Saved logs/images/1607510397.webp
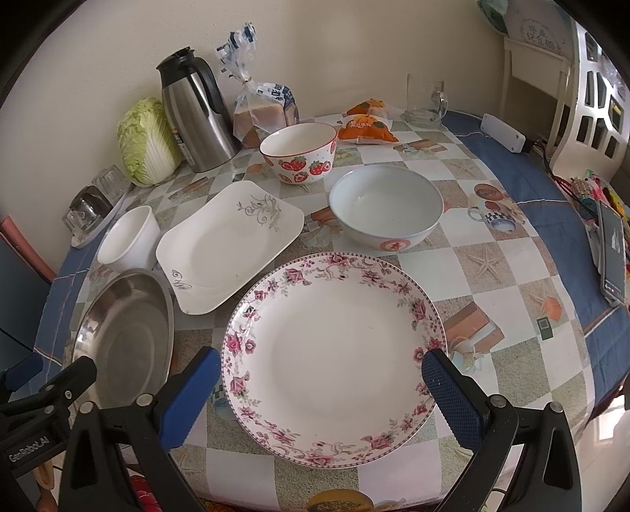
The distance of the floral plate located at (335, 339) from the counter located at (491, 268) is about 18.8 cm.
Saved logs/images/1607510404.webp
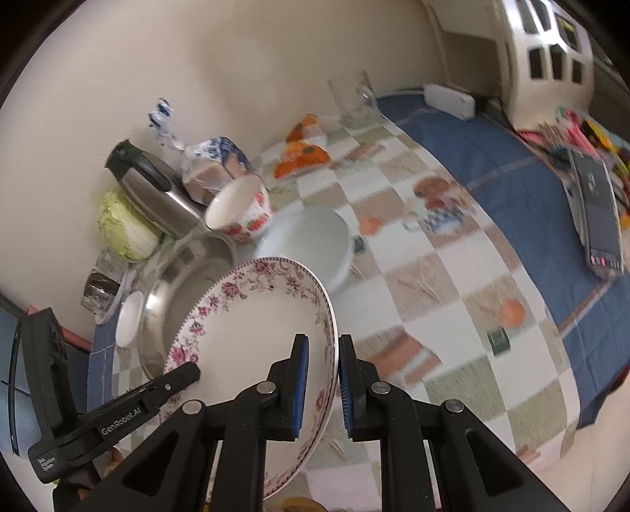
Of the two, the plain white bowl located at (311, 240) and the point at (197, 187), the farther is the point at (197, 187).
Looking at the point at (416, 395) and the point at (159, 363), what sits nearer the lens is the point at (416, 395).
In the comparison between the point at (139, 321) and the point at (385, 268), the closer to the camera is the point at (385, 268).
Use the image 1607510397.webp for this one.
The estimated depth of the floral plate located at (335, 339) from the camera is 20.4 cm.
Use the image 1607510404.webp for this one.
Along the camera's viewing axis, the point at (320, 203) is 35.4 cm out.
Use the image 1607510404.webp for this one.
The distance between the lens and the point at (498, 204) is 23.3 cm.
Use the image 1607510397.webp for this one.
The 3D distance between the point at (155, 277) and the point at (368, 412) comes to 27.0 cm.
